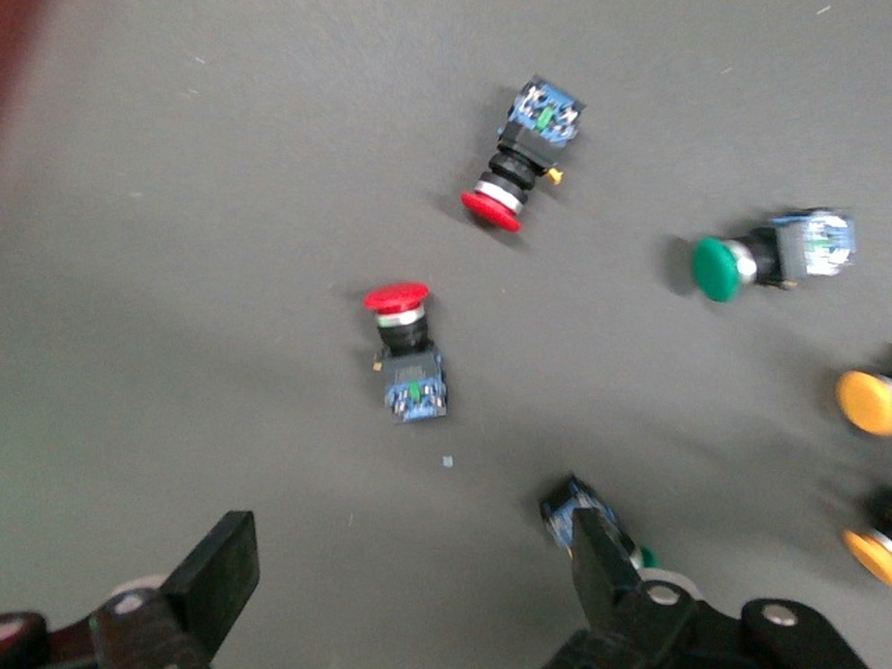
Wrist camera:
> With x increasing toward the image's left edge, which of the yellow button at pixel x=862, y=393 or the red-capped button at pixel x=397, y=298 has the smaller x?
the yellow button
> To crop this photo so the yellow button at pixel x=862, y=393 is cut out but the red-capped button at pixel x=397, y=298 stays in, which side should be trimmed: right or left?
right
